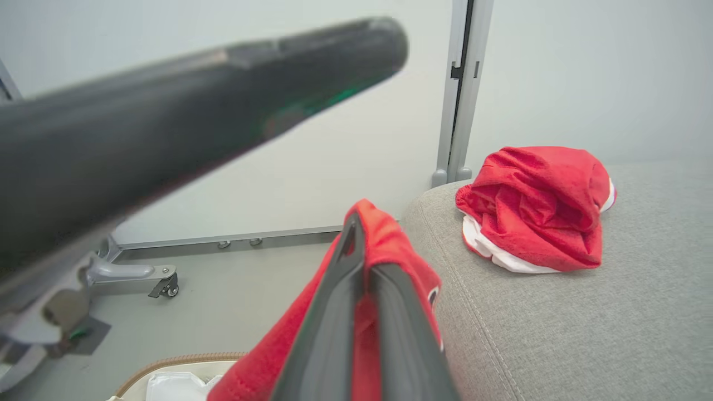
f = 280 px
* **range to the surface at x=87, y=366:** 22 inches
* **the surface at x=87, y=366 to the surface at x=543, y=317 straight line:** 34 inches
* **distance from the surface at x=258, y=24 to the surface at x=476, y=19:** 18 inches
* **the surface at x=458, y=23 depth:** 22 inches
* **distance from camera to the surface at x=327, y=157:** 27 inches
